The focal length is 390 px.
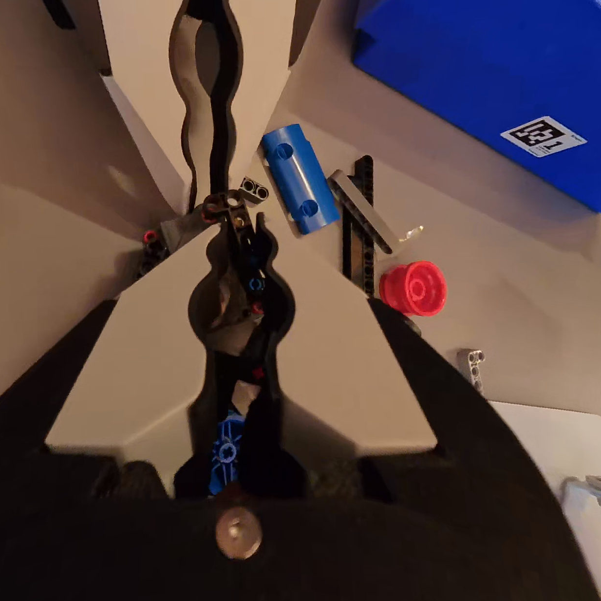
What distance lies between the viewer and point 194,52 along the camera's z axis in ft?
0.599

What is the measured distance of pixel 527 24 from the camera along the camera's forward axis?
18.6 cm

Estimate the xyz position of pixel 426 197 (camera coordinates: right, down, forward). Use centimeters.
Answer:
(7.8, -6.8, 26.1)

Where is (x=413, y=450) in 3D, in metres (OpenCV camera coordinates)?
(0.017, 0.024, 0.069)

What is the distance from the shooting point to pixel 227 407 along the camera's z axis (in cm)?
15.9

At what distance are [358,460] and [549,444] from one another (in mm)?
285

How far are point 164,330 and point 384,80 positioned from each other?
9.06 inches

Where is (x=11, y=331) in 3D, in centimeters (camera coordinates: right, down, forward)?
(-11.3, 1.2, 13.9)

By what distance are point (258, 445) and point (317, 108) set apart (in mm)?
181

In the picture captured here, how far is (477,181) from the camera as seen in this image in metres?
0.288

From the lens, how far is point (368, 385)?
0.257ft

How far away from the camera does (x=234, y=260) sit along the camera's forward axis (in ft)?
0.465

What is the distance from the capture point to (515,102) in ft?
0.799

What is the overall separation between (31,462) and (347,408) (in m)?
0.052

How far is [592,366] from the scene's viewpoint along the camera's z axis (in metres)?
0.340

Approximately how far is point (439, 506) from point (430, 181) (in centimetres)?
23.7

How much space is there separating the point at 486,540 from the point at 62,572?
54mm

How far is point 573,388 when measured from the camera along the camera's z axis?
0.324 m
